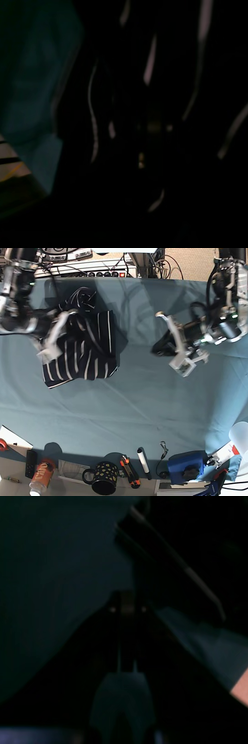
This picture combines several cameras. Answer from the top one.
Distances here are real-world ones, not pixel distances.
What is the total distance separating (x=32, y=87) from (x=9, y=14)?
0.346 feet

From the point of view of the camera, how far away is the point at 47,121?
21.4 cm

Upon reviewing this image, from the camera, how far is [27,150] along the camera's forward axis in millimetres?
228

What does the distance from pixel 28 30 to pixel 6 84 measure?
0.071m

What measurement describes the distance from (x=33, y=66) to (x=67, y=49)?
52 mm

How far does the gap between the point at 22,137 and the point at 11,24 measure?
5.43 inches

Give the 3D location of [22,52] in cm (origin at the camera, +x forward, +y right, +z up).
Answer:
(24.2, -11.3, 8.2)

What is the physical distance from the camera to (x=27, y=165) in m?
0.224

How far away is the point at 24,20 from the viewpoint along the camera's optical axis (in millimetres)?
242

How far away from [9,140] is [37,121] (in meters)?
0.052

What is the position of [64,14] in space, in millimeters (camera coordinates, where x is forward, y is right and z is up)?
(206, -58, 112)

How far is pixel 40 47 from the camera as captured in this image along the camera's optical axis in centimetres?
22.5

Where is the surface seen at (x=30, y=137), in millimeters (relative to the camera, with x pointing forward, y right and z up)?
(227, -98, -15)

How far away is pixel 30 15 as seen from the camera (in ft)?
0.770

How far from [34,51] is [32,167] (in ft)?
0.416

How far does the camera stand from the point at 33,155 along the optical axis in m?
0.222

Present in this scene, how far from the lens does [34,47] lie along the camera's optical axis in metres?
0.230

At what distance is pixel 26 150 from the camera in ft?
0.750
